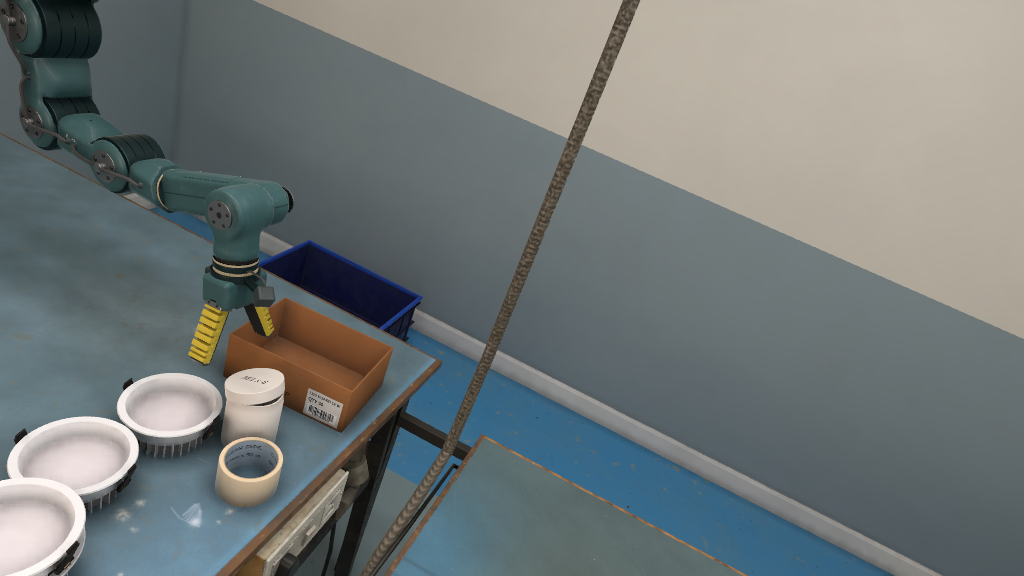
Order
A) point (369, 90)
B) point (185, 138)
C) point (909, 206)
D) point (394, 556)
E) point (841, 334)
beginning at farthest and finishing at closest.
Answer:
point (185, 138) > point (369, 90) > point (841, 334) > point (909, 206) > point (394, 556)

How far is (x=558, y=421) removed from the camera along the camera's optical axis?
2.605 metres

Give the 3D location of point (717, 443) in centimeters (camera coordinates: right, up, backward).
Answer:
(87.6, -66.3, -255.3)

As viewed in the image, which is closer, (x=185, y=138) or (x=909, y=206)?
(x=909, y=206)

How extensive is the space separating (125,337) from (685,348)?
1.961 metres

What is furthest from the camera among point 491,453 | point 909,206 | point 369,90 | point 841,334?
point 369,90

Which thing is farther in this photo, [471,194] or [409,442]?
[471,194]

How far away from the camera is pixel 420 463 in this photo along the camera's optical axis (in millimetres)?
2129

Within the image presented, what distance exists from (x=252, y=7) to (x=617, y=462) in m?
2.457

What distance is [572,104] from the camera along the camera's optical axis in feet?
7.393

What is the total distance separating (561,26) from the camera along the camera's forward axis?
85.44 inches

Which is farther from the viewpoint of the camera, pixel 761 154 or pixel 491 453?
pixel 761 154

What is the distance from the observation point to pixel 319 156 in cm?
268.1

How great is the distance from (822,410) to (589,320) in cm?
97.6

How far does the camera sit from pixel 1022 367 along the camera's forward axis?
2082mm

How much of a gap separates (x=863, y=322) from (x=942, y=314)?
24.4 centimetres

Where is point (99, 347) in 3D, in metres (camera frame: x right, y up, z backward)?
(-0.741, -0.107, -1.076)

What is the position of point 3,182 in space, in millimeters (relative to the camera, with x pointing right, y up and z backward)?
(-1191, 247, -1403)

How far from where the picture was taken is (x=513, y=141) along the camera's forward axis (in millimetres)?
2375

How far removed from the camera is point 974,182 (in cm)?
193.9

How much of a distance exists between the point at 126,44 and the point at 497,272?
1782 mm

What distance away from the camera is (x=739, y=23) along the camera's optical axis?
1.991 meters

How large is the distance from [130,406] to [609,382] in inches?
77.72
